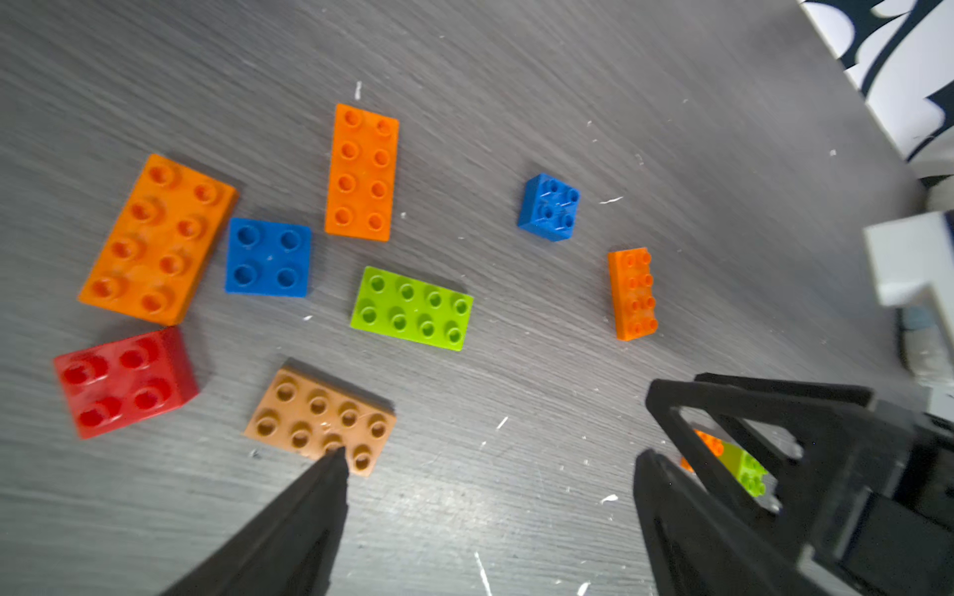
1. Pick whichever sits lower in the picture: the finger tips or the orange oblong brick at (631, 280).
the finger tips
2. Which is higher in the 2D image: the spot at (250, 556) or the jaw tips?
the jaw tips
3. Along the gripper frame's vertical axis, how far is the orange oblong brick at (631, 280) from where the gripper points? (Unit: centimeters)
2.0 cm down
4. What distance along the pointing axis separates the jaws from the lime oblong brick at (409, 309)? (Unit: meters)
0.098 m
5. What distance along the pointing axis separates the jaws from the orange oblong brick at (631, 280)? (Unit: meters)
0.163 m
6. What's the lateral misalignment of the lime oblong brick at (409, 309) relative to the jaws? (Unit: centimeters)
4.2 cm left
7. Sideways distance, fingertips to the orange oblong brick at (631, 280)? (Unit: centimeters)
11.0 cm right
